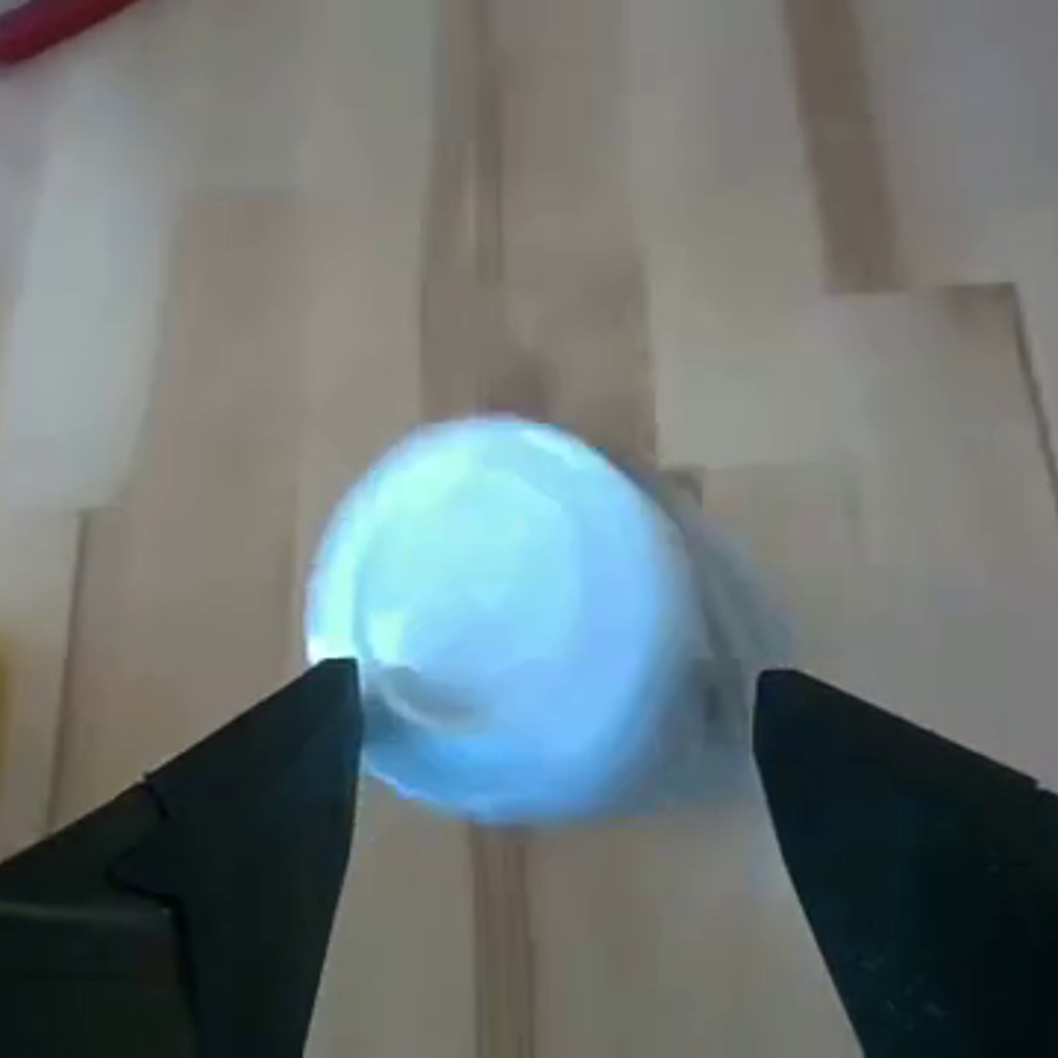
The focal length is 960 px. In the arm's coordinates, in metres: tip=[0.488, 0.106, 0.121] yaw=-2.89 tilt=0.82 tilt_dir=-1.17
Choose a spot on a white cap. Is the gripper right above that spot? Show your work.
White cap: at (495, 621)
Where the gripper would land: (572, 732)
Gap right in the picture ~ -0.009 m
Gap up in the picture ~ 0.015 m
Picture right, in the arm's axes = (cos(yaw), sin(yaw)) = (cos(-2.89), sin(-2.89)) = (-0.969, -0.249)
Picture up, in the arm's axes = (-sin(yaw), cos(yaw)) = (0.249, -0.969)
Move = gap right * picture right + gap up * picture up = -0.009 * (-0.969, -0.249) + 0.015 * (0.249, -0.969) = (0.012, -0.012) m
Goal = tip + move = (0.488, 0.106) + (0.012, -0.012) = (0.500, 0.094) m
Length of the move = sqrt(0.012**2 + (-0.012)**2) = 0.017 m
Lined up (within 0.02 m)? 0.017 < 0.02, so yes
